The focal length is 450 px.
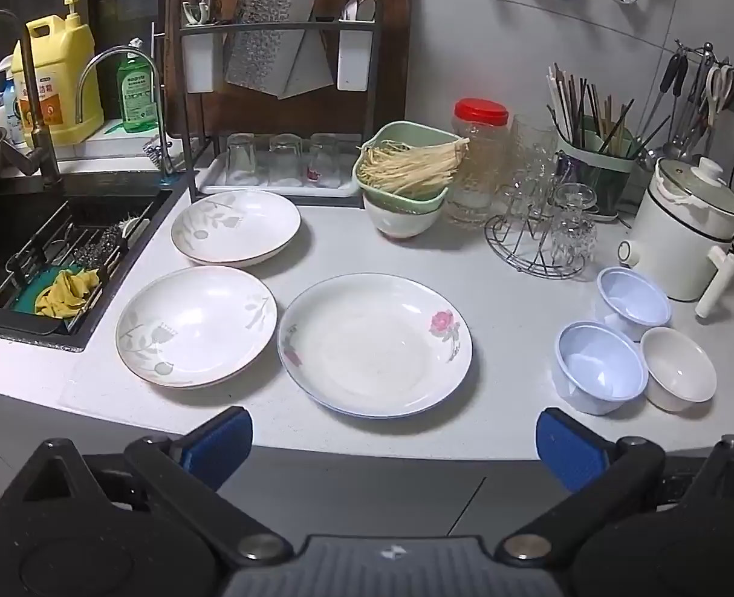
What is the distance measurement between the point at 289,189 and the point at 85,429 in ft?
1.55

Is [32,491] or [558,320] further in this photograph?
[558,320]

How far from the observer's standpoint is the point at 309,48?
22.45 inches

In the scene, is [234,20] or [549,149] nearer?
[234,20]

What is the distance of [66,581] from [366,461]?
0.38m

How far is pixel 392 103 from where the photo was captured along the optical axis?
2.280 ft

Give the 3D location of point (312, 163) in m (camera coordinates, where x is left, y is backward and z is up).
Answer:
(0.093, -0.736, 0.225)

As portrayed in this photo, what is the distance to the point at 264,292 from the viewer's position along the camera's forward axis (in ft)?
1.67

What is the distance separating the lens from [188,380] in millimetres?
440

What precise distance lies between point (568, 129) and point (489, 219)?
0.695ft

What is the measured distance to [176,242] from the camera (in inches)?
22.79

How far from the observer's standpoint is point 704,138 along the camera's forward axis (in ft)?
2.08

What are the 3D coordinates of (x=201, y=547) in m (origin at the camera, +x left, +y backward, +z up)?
(0.025, -0.057, -0.037)

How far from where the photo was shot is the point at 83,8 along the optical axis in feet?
2.30

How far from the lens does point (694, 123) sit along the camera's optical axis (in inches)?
24.26

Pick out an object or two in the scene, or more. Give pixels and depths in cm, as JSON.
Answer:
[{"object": "pale grey countertop", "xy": [517, 314], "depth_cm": 56.2}]

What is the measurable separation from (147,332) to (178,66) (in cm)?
37.9
